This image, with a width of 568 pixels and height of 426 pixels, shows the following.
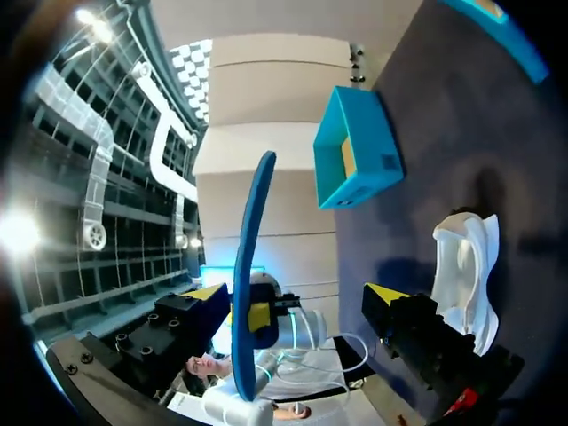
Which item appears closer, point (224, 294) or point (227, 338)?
point (224, 294)

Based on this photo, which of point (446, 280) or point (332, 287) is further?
point (332, 287)

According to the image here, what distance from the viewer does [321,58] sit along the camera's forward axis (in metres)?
1.648

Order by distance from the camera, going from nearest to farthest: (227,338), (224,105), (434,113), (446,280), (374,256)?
(446,280) → (434,113) → (374,256) → (227,338) → (224,105)

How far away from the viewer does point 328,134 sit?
696 mm

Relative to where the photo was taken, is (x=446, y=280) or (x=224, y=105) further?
(x=224, y=105)

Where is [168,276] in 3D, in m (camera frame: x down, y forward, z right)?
(1.918, 4.905, -4.227)

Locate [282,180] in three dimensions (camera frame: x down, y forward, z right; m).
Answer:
(-0.359, 1.754, -0.129)

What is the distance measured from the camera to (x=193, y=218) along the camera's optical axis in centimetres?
586.6

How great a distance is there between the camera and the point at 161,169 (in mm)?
3774

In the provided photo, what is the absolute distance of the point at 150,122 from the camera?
3506 mm

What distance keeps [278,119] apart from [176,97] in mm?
4683

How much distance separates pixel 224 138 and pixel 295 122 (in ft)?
2.798

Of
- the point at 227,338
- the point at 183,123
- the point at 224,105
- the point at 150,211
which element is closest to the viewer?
the point at 227,338

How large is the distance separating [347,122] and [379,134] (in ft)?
0.298

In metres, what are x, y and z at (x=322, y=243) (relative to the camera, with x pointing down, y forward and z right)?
(0.282, 2.067, 0.295)

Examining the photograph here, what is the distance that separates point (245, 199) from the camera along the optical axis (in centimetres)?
178.9

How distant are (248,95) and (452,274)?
7.645ft

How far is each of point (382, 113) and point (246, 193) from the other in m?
1.523

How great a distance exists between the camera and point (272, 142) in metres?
1.849

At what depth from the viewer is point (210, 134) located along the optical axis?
184.1 cm

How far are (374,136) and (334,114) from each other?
8.93 inches

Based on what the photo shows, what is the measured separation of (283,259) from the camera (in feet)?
6.558
